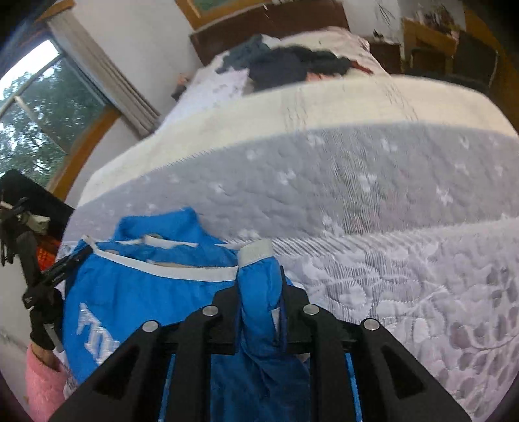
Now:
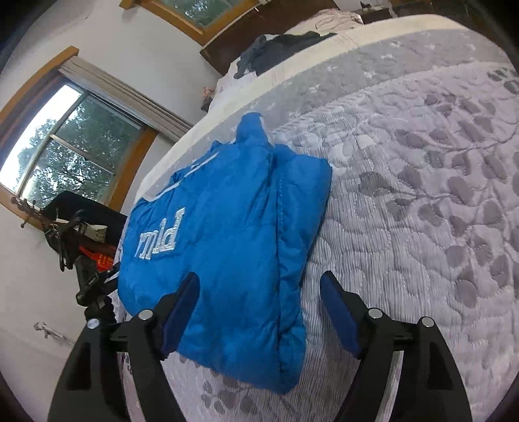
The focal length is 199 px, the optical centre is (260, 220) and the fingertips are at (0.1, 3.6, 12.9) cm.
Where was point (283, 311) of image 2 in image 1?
out of view
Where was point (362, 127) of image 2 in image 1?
[424, 307]
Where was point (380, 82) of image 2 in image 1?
[455, 222]
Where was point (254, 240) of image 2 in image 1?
out of view
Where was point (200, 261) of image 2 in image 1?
out of view
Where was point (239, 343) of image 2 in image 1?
out of view
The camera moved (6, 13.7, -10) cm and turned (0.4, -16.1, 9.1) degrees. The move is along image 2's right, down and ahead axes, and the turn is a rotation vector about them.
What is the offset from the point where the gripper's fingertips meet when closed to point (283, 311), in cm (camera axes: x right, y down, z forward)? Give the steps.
Match in image 1: out of view, so can't triangulate
Estimated depth ≈ 12.3 cm
Right of the camera ≈ 1.6 cm
Down from the camera ≈ 6.1 cm
From the fingertips = (right, down, depth) - fingertips = (1.6, 6.1, 12.3) - (0.1, 3.6, 12.9) = (1.5, 2.5, -0.6) cm
Would closing now pinch that exact spot? no
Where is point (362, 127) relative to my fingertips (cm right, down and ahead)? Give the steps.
Match in image 1: (424, 307)
Lens distortion: too large to triangulate
Estimated depth ≈ 16.4 cm
Right of the camera ≈ 10.1 cm
Down from the camera ≈ -9.2 cm
From the fingertips = (right, down, depth) - fingertips = (10.1, -9.2, 16.4) - (0.1, 3.6, 12.9) = (10.0, -12.8, 3.5) cm
Would closing now pinch that exact spot? no
